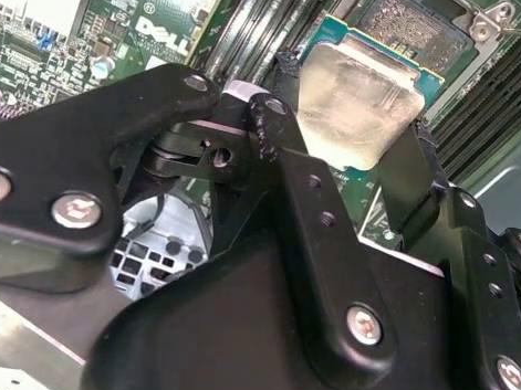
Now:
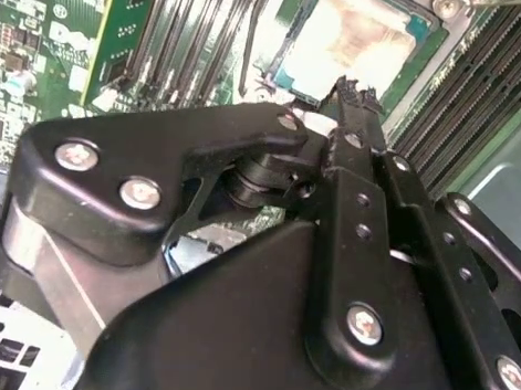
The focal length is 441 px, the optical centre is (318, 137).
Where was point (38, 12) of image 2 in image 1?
[129, 7]
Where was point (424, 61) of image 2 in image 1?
[455, 74]
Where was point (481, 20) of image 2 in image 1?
[507, 44]
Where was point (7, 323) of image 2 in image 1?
hidden
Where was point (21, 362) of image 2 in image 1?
hidden
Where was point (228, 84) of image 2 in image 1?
hidden
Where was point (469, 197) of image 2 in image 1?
[479, 193]
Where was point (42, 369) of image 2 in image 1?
hidden
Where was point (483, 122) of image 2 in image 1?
[498, 129]
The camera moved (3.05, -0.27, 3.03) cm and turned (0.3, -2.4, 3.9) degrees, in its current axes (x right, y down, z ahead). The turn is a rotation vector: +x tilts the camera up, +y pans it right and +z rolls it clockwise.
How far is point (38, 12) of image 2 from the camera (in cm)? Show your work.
Match in image 1: (129, 7)
Lens distortion: small
Corrected for the turn = (129, 7) rotated by (-0.3, 2.4, -3.9) degrees = (143, 24)
Shift in x = 143 - 38 = 105 px
Pixels from centre = 143 - 318 = -175 px
Depth = (focal length · move right - pixels from centre · move ahead) / shift = (441 · 3.05 - (-175) · 3.03) / 105 = (1345.05 - (-530.25)) / 105 = 1875.3 / 105 = 17.9 cm
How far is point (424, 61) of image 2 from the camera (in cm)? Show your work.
Match in image 1: (455, 74)
Lens distortion: small
Corrected for the turn = (455, 74) rotated by (-0.3, 2.4, -3.9) degrees = (471, 66)
Shift in x = 471 - 424 = 47 px
Pixels from centre = 471 - 318 = 153 px
Depth = (focal length · move right - pixels from centre · move ahead) / shift = (441 · 3.05 - 153 · 3.03) / 47 = (1345.05 - 463.59) / 47 = 881.46 / 47 = 18.8 cm
